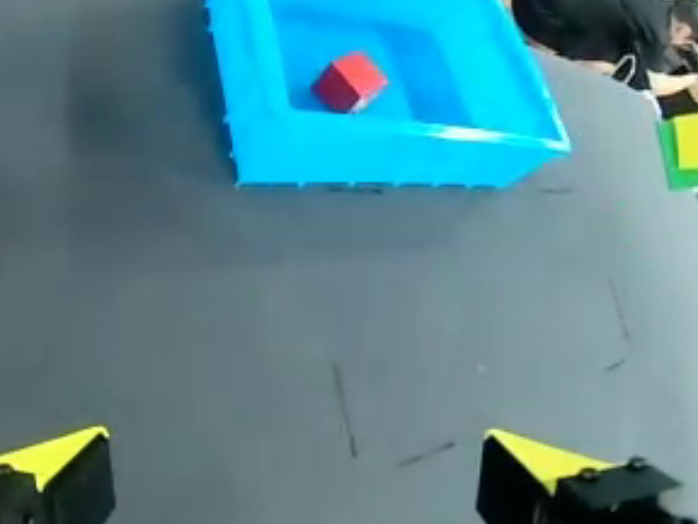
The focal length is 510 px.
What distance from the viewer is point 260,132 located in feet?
0.770

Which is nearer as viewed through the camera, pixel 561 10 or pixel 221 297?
pixel 221 297

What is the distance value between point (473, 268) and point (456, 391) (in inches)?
3.40

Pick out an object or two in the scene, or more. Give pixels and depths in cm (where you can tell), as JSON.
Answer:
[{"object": "green cube", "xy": [679, 173], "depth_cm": 18.0}, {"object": "box", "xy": [250, 71]}]

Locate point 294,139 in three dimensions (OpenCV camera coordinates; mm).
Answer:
(-25, -57, 233)

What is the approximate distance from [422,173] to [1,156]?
0.245 metres

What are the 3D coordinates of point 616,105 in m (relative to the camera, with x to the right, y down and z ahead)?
(0.364, -0.204, 0.595)

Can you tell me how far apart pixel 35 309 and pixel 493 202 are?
0.311 meters

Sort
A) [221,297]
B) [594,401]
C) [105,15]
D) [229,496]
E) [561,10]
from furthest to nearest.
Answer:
[561,10] > [594,401] > [105,15] > [221,297] > [229,496]

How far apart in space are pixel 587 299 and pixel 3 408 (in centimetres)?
41.5

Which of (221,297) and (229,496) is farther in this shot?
(221,297)

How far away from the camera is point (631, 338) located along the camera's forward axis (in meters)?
0.419

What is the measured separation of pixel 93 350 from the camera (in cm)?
20.4

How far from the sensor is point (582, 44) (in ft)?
4.761

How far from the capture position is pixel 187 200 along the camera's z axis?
25.2 centimetres

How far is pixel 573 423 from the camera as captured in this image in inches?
13.46

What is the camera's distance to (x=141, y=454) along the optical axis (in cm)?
19.7

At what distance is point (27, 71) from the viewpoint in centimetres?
22.8
